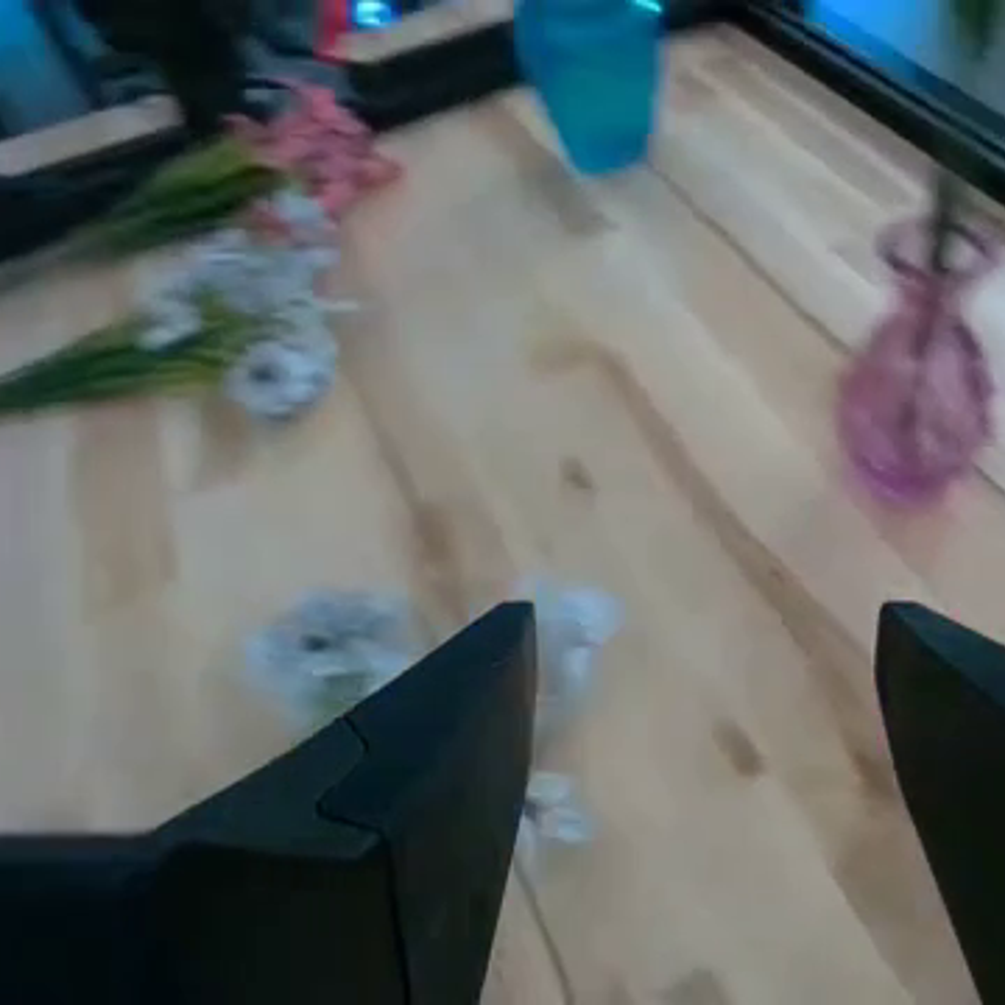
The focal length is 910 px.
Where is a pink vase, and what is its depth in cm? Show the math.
Pixel: (917, 389)
Edges: (856, 361), (984, 364)
Span in pixels = √((984 − 856)² + (364 − 361)²) = 128 px
Real span ≈ 4.6 cm
Distance from the camera = focal length × real span / span in pixels = 910 × 4.6 / 128 = 32.7 cm
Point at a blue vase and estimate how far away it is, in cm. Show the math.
Pixel: (587, 40)
Edges: (534, 87), (657, 87)
Span in pixels = 657 − 534 = 123 px
Real span ≈ 7.1 cm
Distance from the camera = focal length × real span / span in pixels = 910 × 7.1 / 123 = 52.5 cm
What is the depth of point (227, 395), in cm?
46.1
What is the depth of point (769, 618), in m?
0.338
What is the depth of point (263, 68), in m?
0.585
